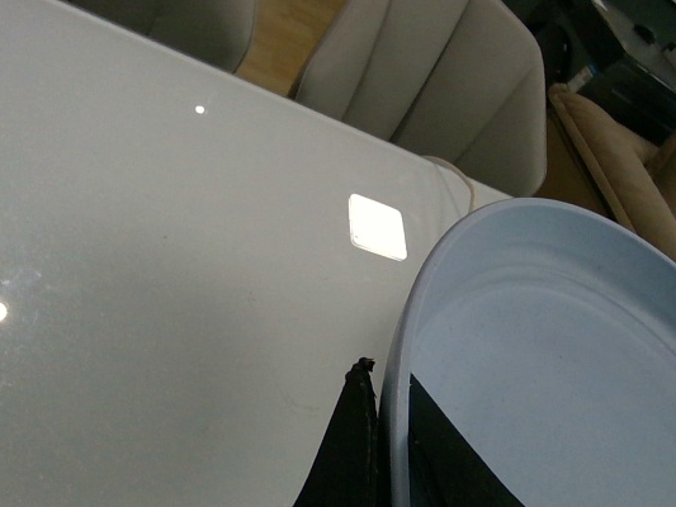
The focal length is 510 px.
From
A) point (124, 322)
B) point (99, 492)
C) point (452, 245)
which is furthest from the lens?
point (124, 322)

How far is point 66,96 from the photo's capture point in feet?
1.507

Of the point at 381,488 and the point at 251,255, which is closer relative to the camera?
the point at 381,488

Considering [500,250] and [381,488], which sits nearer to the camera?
[381,488]

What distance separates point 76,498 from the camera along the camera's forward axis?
0.952 feet

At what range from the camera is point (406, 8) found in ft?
2.510

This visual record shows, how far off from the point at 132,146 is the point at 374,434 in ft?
1.496

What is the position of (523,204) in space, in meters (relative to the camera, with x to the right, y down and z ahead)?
(0.052, -0.014, 0.145)

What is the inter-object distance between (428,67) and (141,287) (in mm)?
638

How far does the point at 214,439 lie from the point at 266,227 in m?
0.214

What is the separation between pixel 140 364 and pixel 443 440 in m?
0.324

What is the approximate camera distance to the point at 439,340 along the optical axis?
0.438 feet

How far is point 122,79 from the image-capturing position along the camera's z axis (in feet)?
1.676

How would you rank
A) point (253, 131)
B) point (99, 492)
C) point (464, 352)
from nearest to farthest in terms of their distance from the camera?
point (464, 352) < point (99, 492) < point (253, 131)

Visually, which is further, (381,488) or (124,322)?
(124,322)

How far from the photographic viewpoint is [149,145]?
1.574 ft

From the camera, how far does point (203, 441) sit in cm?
34.9

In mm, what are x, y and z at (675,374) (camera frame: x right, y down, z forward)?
(117, 42, 178)

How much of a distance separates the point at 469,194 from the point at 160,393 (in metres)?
0.539

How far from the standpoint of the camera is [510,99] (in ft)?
2.844

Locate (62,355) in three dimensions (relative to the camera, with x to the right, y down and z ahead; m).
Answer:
(-0.184, 0.068, 0.329)

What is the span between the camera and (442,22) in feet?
2.644

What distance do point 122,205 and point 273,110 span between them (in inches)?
10.02
